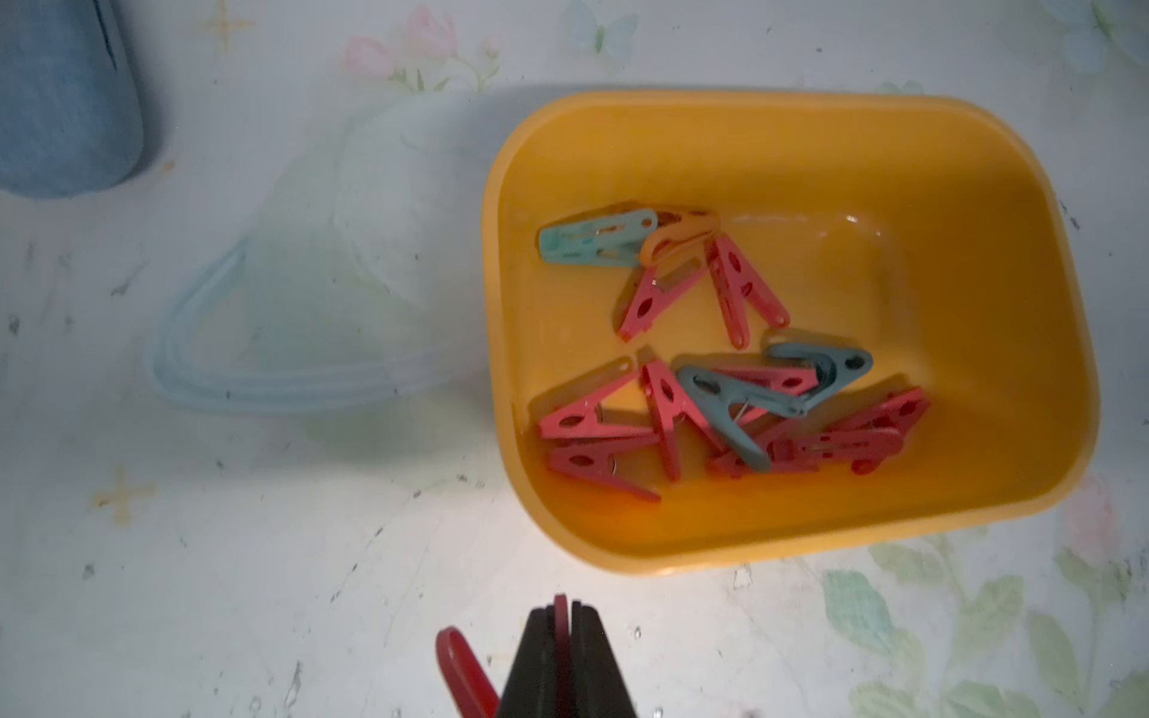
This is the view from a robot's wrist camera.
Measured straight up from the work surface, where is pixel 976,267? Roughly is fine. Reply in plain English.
It's 0.04 metres up.
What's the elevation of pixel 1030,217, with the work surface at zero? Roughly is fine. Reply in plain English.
Its height is 0.06 metres.
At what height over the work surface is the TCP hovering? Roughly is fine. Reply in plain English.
The drop is 0.10 metres.
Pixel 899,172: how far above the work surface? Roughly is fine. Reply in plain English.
It's 0.04 metres up.
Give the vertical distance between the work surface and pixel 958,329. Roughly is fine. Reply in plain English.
Its height is 0.03 metres.
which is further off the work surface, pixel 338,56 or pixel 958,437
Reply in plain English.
It's pixel 958,437.
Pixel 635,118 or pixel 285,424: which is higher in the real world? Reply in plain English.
Pixel 635,118 is higher.
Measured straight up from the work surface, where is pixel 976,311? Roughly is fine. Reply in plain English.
It's 0.04 metres up.
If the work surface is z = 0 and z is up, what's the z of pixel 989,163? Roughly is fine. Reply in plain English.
It's 0.06 metres up.
